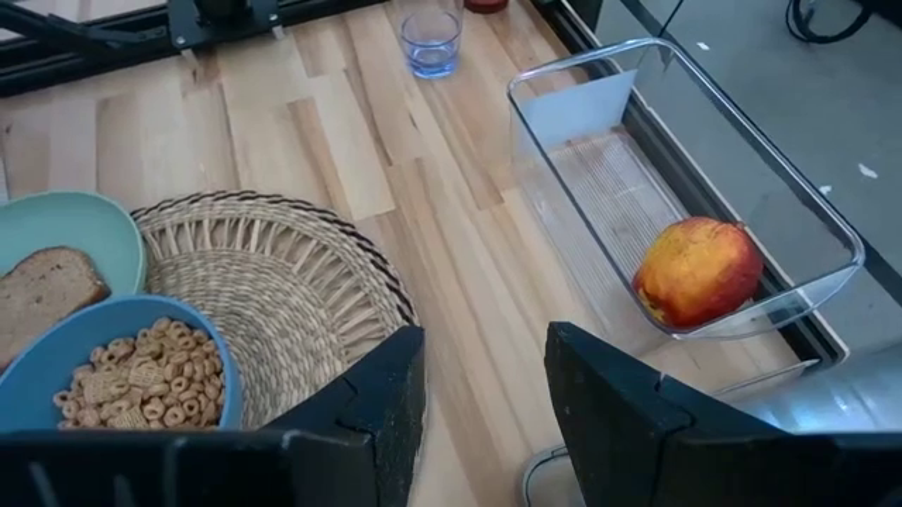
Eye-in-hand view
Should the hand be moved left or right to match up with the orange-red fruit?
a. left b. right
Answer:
b.
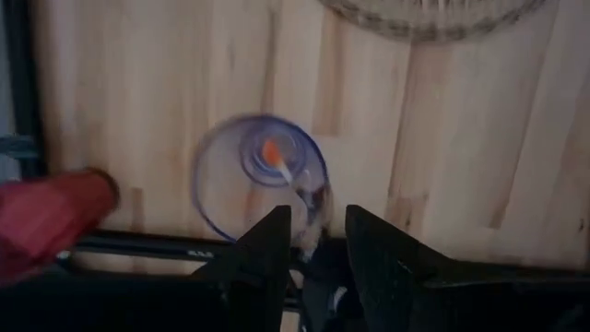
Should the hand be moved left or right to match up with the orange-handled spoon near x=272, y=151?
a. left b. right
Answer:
a.
